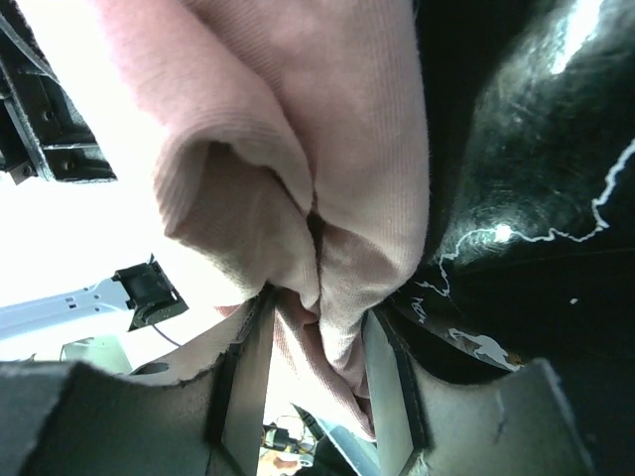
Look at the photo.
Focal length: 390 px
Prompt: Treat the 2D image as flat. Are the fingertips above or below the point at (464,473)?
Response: Above.

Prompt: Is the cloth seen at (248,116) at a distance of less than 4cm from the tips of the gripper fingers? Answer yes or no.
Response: No.

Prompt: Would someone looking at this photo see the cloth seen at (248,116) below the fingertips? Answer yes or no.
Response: No.

